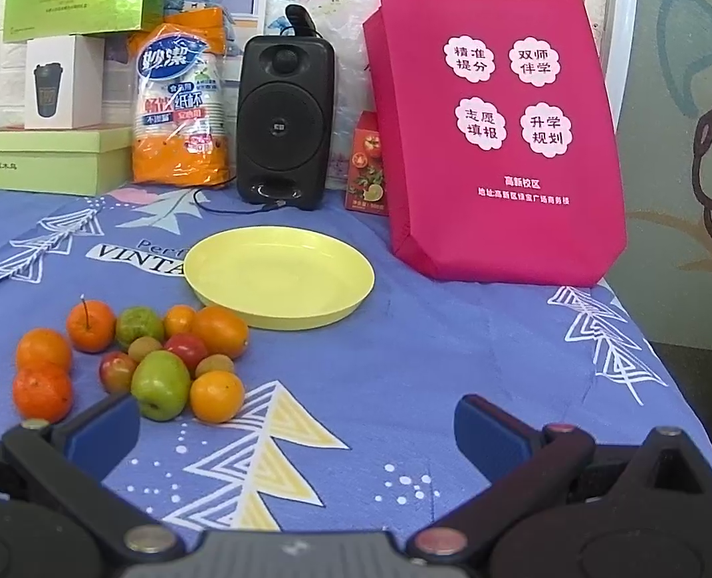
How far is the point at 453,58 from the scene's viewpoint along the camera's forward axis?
1.876 ft

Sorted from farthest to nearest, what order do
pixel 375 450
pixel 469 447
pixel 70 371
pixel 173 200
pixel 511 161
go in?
1. pixel 173 200
2. pixel 511 161
3. pixel 70 371
4. pixel 375 450
5. pixel 469 447

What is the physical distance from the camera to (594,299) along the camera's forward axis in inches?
20.80

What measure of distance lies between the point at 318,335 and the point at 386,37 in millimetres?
385

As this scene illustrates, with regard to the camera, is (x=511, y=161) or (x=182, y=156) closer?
(x=511, y=161)

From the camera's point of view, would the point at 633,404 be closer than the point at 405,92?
Yes

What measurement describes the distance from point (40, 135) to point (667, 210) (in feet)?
3.36

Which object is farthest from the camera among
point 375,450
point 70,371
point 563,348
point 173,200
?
point 173,200

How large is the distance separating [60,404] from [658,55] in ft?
2.95

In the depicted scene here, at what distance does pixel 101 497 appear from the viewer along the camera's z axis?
2.36 inches

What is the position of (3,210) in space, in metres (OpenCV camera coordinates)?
(-0.468, -0.105, 0.534)

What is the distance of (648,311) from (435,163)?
59.9cm

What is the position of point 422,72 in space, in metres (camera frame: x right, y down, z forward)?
(0.086, -0.259, 0.555)

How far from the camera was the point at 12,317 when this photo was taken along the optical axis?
0.35 meters

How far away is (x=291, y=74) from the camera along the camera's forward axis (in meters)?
0.58

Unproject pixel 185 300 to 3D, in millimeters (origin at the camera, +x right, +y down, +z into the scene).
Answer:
(-153, 11, 428)

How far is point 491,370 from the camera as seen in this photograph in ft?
1.28

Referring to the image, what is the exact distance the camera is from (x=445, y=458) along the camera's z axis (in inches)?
11.31

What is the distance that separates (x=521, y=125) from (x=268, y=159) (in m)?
0.33

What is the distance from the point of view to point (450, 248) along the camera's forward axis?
0.51 meters

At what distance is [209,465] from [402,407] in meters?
0.14

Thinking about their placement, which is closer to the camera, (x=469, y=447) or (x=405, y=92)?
(x=469, y=447)

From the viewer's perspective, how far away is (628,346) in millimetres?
438
